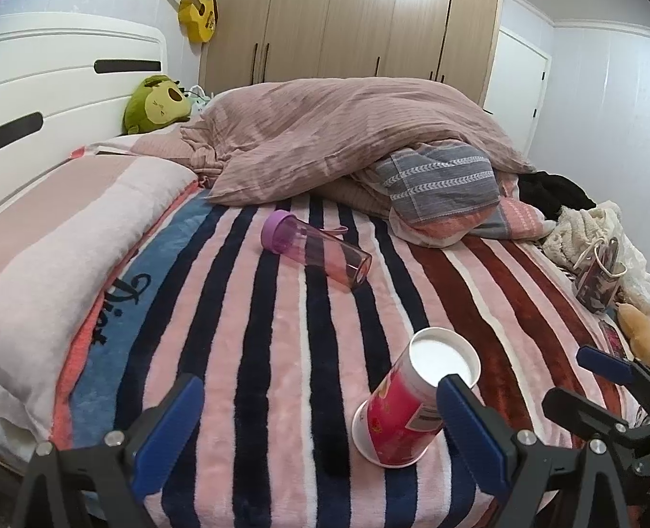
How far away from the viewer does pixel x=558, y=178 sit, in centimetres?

74.7

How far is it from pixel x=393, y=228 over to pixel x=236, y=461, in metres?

0.530

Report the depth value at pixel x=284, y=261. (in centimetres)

45.9

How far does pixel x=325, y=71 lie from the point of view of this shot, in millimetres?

1739

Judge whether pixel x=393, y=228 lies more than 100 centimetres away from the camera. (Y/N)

N

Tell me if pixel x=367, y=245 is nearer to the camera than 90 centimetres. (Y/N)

Y

